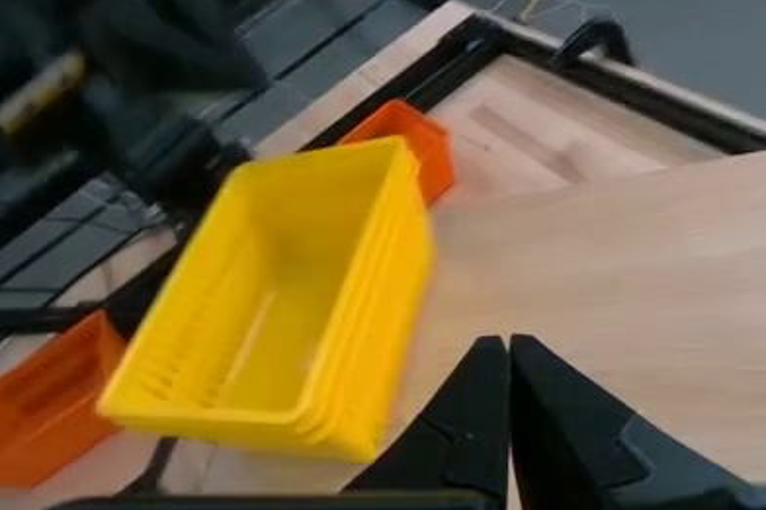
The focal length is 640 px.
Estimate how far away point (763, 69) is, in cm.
184.4
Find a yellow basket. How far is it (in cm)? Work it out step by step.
Position in the image: (266, 352)
Endpoints: (182, 258), (413, 324)
Size in the image = √((413 - 182)² + (324 - 258)²) = 240 px
True size ≈ 12.5 cm
Depth = focal length · true size / size in the image = 640 · 12.5 / 240 = 33.3 cm
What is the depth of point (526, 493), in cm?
8.8
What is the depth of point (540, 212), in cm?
35.5
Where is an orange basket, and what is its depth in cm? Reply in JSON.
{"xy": [22, 454], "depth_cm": 57.6}
